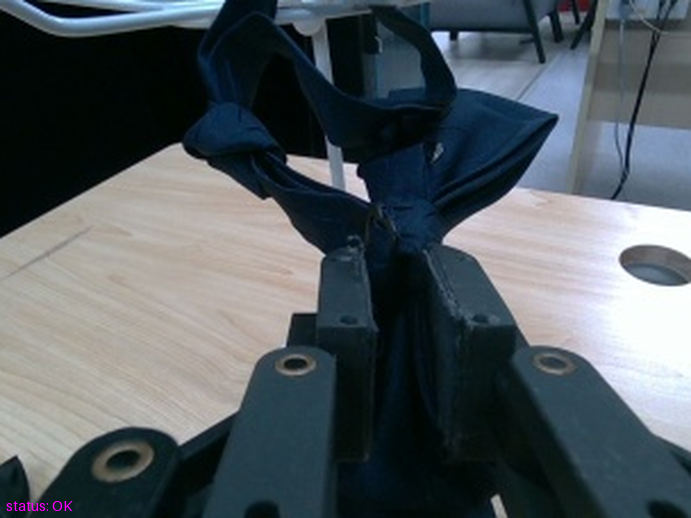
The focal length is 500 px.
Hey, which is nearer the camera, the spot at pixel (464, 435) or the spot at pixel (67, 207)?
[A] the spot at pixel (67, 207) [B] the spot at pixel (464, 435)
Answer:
[B]
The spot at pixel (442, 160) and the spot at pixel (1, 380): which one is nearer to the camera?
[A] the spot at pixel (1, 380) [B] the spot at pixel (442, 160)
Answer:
[B]
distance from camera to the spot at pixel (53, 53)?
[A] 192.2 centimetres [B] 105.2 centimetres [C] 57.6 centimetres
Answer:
[B]
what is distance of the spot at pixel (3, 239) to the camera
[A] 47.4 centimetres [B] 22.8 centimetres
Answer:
[A]
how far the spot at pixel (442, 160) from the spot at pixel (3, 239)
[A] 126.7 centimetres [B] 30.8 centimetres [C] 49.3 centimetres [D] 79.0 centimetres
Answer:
[C]
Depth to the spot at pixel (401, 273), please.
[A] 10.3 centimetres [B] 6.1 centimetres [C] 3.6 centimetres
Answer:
[A]
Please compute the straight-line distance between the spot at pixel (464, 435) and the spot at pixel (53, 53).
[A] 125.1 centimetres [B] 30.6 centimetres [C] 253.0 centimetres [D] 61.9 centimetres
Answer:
[A]
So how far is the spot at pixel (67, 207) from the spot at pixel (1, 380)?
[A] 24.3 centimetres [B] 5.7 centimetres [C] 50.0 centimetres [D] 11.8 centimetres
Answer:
[A]
